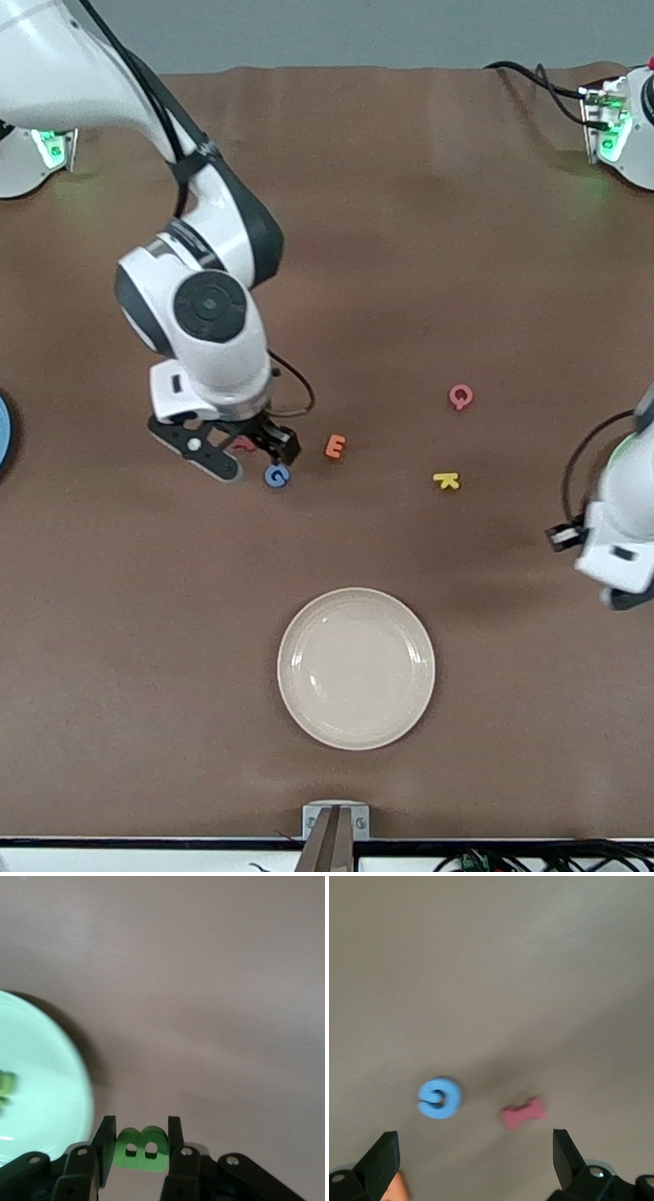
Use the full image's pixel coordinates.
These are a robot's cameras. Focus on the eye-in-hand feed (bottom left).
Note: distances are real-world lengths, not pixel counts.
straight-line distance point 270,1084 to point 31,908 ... 26.9 centimeters.
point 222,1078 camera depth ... 25.0 centimeters.
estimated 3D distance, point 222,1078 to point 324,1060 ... 9.3 centimeters.
